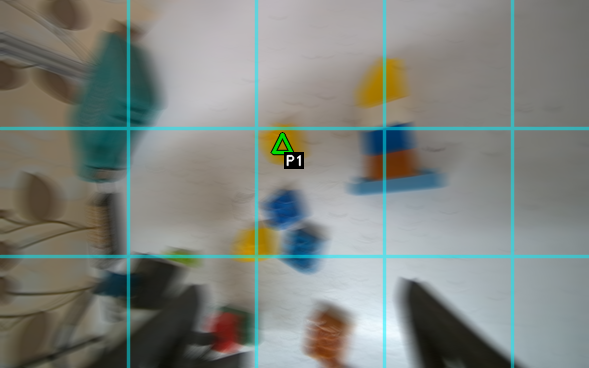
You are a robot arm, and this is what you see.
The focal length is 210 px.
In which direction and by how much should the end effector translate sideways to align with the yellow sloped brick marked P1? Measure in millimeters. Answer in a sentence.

Centering the tool tip on the yellow sloped brick marked P1 calls for a sideways translation of 20 mm to the left.

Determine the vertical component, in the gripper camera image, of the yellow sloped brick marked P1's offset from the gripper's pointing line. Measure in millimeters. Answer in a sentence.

The up/down offset of the yellow sloped brick marked P1 from the tool axis, in the end effector's frame, is 22 mm up.

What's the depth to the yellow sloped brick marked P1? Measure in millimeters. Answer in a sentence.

From the lens, the yellow sloped brick marked P1 is about 221 mm away.

